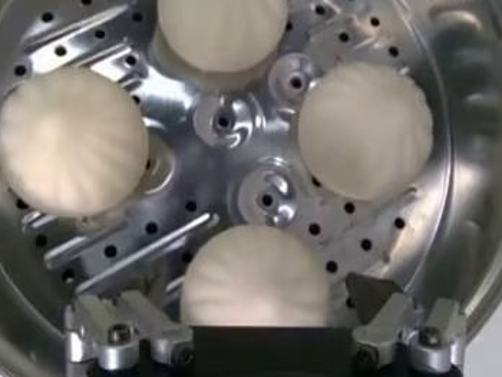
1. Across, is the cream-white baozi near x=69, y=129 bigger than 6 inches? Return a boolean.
false
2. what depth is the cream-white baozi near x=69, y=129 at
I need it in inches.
8.5 inches
